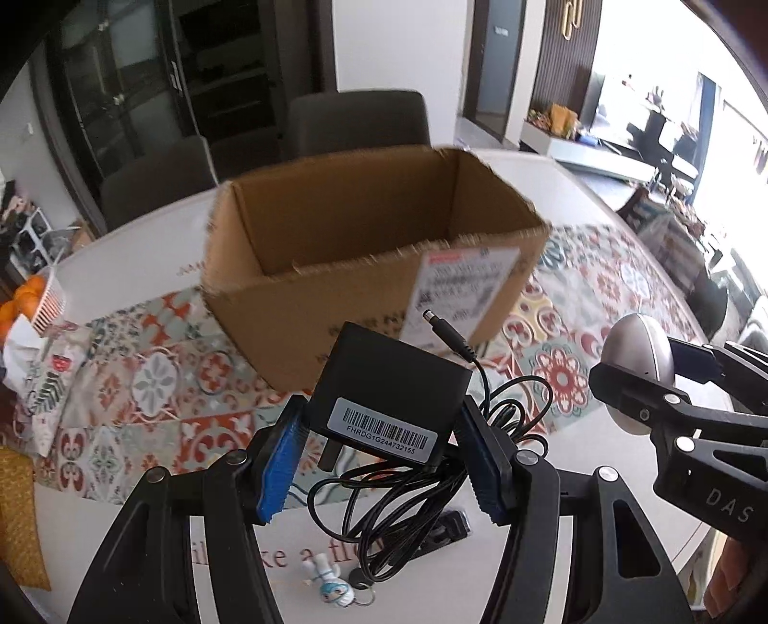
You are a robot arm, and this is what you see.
how far away is the small figurine keychain from the camera in this shot
0.167 metres
Am I right that the black power adapter at column 385, row 397 is wider than 0.08 metres? Reply YES or NO.
NO
Which is closer: the black power adapter at column 385, row 397, the cardboard box at column 372, row 237?
The black power adapter
How far does the black power adapter at column 385, row 397 sit from the cardboard box at column 372, row 237?
0.257 metres
